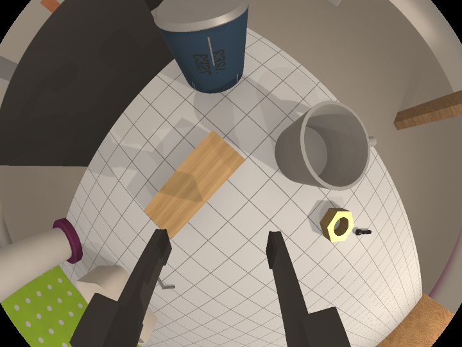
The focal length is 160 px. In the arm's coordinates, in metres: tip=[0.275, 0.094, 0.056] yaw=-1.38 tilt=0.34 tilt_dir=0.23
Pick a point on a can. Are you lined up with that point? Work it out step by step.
Can: at (206, 40)
Going straight down, the gripper lands at: (224, 212)
Offset right in the picture ~ -0.008 m
Offset up in the picture ~ 0.139 m
Picture right, in the arm's axes = (cos(yaw), sin(yaw)) = (cos(-1.38), sin(-1.38)) = (0.190, -0.982)
Picture up, in the arm's axes = (-sin(yaw), cos(yaw)) = (0.982, 0.190)
Move = offset right * picture right + offset up * picture up = -0.008 * (0.190, -0.982) + 0.139 * (0.982, 0.190) = (0.135, 0.034) m
Goal = tip + move = (0.275, 0.094) + (0.135, 0.034) = (0.410, 0.128) m
Distance to move = sqrt(0.135**2 + 0.034**2) = 0.139 m
Lined up (within 0.02 m)? 0.139 >= 0.02, so no
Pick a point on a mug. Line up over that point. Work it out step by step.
Mug: at (325, 148)
Going straight down, the gripper lands at: (224, 212)
Offset right in the picture ~ 0.122 m
Offset up in the picture ~ 0.075 m
Picture right, in the arm's axes = (cos(yaw), sin(yaw)) = (cos(-1.38), sin(-1.38)) = (0.190, -0.982)
Picture up, in the arm's axes = (-sin(yaw), cos(yaw)) = (0.982, 0.190)
Move = offset right * picture right + offset up * picture up = 0.122 * (0.190, -0.982) + 0.075 * (0.982, 0.190) = (0.097, -0.106) m
Goal = tip + move = (0.275, 0.094) + (0.097, -0.106) = (0.372, -0.012) m
Distance to move = sqrt(0.097**2 + (-0.106)**2) = 0.144 m
Lined up before the move (within 0.02 m)? 0.144 >= 0.02, so no
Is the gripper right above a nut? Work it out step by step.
Nut: at (342, 226)
Going straight down, the gripper lands at: (224, 212)
Offset right in the picture ~ 0.152 m
Offset up in the picture ~ -0.024 m
Picture right, in the arm's axes = (cos(yaw), sin(yaw)) = (cos(-1.38), sin(-1.38)) = (0.190, -0.982)
Picture up, in the arm's axes = (-sin(yaw), cos(yaw)) = (0.982, 0.190)
Move = offset right * picture right + offset up * picture up = 0.152 * (0.190, -0.982) + (-0.024) * (0.982, 0.190) = (0.005, -0.154) m
Goal = tip + move = (0.275, 0.094) + (0.005, -0.154) = (0.280, -0.060) m
Distance to move = sqrt(0.005**2 + (-0.154)**2) = 0.154 m
Lined up (within 0.02 m)? 0.154 >= 0.02, so no
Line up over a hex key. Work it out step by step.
Hex key: at (163, 286)
Going straight down, the gripper lands at: (224, 212)
Offset right in the picture ~ -0.090 m
Offset up in the picture ~ -0.119 m
Picture right, in the arm's axes = (cos(yaw), sin(yaw)) = (cos(-1.38), sin(-1.38)) = (0.190, -0.982)
Picture up, in the arm's axes = (-sin(yaw), cos(yaw)) = (0.982, 0.190)
Move = offset right * picture right + offset up * picture up = -0.090 * (0.190, -0.982) + (-0.119) * (0.982, 0.190) = (-0.134, 0.066) m
Goal = tip + move = (0.275, 0.094) + (-0.134, 0.066) = (0.141, 0.160) m
Distance to move = sqrt((-0.134)**2 + 0.066**2) = 0.149 m
Lined up before the move (within 0.02 m)? 0.149 >= 0.02, so no
